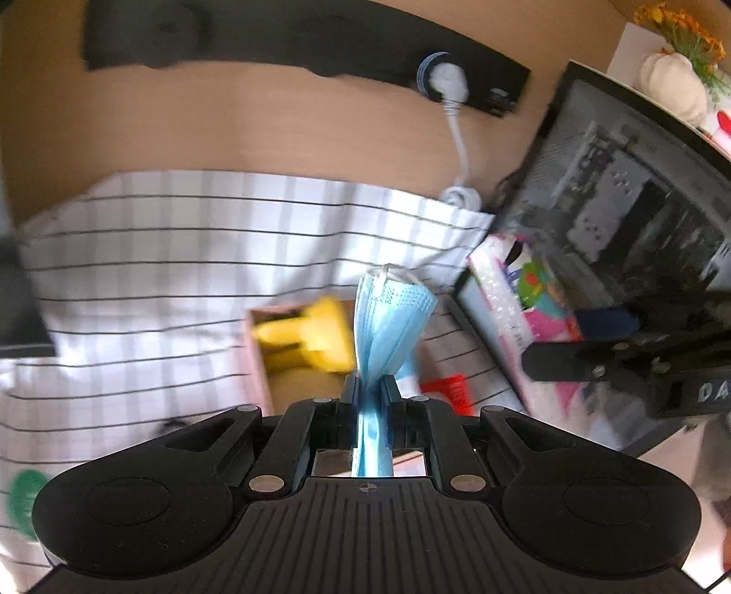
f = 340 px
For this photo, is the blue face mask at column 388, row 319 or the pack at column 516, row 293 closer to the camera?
the blue face mask
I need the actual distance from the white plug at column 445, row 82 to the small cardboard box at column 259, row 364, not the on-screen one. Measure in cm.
~33.0 centimetres
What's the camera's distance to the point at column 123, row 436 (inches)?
~10.7 inches
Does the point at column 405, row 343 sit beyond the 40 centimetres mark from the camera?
no
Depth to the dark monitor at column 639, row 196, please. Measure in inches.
~9.7 inches
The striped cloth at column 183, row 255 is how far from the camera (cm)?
~33.6 centimetres
